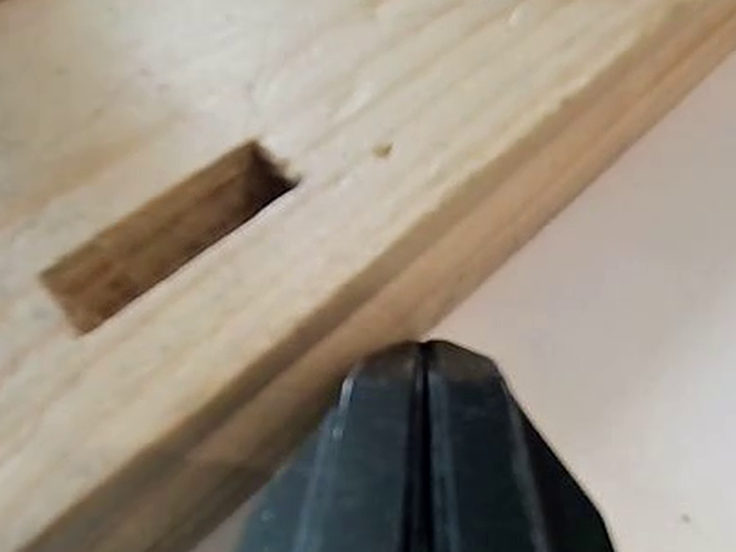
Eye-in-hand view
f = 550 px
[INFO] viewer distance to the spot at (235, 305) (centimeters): 7.6
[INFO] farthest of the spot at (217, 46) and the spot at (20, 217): spot at (217, 46)
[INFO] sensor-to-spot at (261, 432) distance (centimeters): 7.9
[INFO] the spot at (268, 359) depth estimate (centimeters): 7.3
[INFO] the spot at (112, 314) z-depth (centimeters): 8.5
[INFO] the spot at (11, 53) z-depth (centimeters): 11.1
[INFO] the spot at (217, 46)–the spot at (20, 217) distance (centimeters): 4.8
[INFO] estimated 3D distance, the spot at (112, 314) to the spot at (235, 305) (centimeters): 2.2
